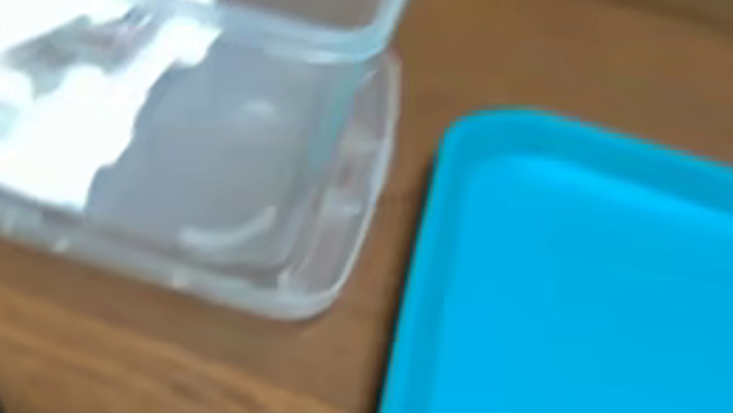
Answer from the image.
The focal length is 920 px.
Operator: Verify: the point at (148,397) has smaller depth from the camera than the point at (731,239). (Y/N)
Robot: Y
Operator: the depth at the point at (522,89) (inches)?
Robot: ~18.6 in
Operator: What's the camera depth reading for the point at (578,346) (inches)?
Robot: ~13.2 in
Operator: What's the as-the-crow-flies distance from the point at (148,397) to the point at (578,346) (inches)?
Robot: ~6.0 in
Operator: Which is the more distant of the point at (632,247) and the point at (179,230)?
Robot: the point at (632,247)
Operator: Please report the distance between the lens and the point at (609,298). Answer in inches.
Robot: ~14.1 in
